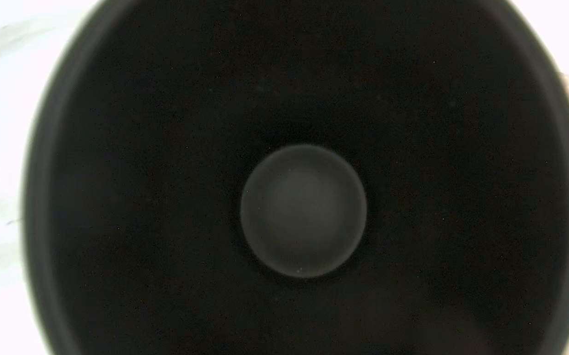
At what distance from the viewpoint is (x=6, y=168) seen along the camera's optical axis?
0.202m

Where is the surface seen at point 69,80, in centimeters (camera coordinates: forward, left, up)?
(6.1, 3.8, 1.6)

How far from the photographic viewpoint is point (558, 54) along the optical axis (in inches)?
7.87

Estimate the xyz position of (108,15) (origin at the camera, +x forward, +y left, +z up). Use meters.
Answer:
(0.061, 0.031, 0.027)

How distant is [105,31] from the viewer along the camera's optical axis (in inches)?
2.44

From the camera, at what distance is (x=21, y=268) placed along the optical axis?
7.48 inches

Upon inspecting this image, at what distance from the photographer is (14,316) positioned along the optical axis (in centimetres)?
18.5

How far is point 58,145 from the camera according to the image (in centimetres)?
6.1

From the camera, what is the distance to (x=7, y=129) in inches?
8.12

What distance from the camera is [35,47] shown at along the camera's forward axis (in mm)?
216

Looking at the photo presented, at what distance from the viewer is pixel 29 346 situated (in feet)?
0.596

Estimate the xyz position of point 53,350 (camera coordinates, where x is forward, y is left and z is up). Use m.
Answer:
(0.053, 0.038, -0.027)
